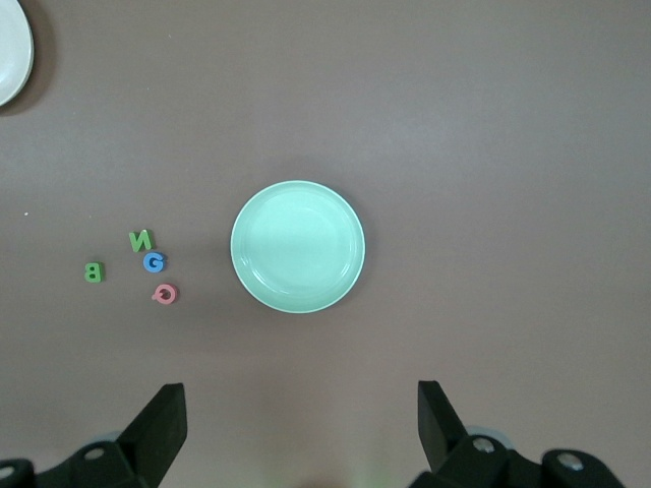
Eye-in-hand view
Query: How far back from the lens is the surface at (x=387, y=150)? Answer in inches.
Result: 22.8 inches.
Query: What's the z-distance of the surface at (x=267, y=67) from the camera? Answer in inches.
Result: 22.3 inches.
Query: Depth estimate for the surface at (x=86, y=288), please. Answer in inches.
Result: 24.6 inches.
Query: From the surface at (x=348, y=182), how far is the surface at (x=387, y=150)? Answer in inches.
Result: 2.9 inches.
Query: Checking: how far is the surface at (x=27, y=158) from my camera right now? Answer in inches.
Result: 23.5 inches.
